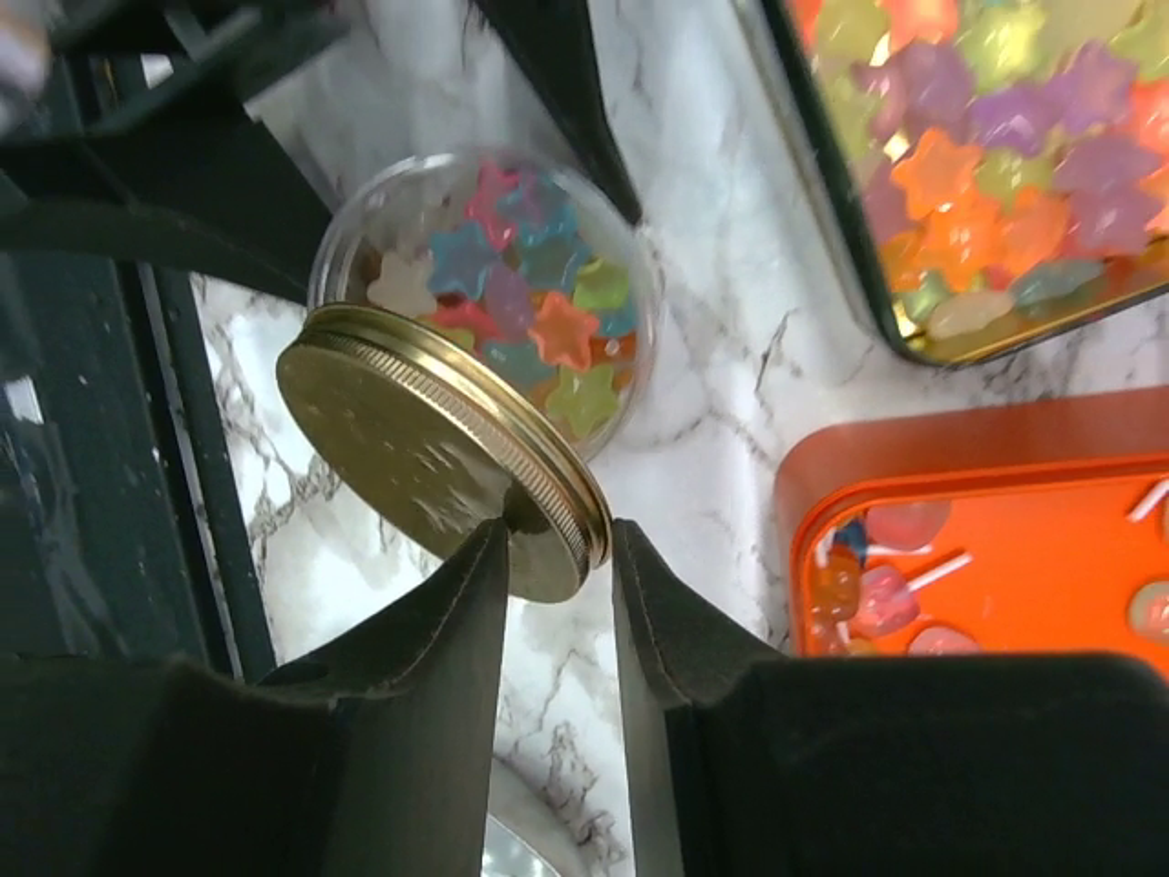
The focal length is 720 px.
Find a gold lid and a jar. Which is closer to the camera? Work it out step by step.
Gold lid: at (421, 428), depth ≈ 14.2 cm
Jar: at (501, 251), depth ≈ 18.5 cm
Depths: 14.2 < 18.5
Answer: gold lid
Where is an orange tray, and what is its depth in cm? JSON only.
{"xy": [1042, 479], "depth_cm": 16.3}
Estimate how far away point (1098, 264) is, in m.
0.181
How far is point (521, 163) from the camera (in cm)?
17.9
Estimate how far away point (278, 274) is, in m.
0.178
